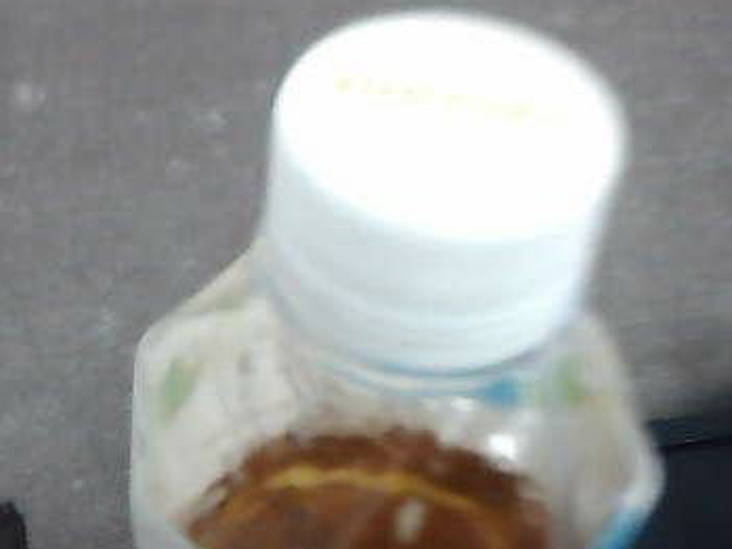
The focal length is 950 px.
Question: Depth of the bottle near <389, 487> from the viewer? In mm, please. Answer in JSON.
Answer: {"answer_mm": 122}

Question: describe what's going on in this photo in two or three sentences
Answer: a plastic bottle with a white screw cap is seen close up from above, with something brown inside it. it sits against a plain grayish surface, and there are dark patches near the right edge and the bottom left corner. its label or wrapping has bits of green and blue on it.

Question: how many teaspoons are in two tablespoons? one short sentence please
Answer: there are six teaspoons in two tablespoons.

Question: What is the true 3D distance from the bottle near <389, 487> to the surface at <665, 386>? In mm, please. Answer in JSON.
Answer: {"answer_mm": 245}

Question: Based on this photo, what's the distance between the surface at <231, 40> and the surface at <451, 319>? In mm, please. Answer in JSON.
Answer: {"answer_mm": 396}

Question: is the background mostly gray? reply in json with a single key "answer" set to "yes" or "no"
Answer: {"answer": "yes"}

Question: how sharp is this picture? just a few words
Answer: quite blurry, with an overexposed top

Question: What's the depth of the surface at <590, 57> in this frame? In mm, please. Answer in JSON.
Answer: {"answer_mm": 490}

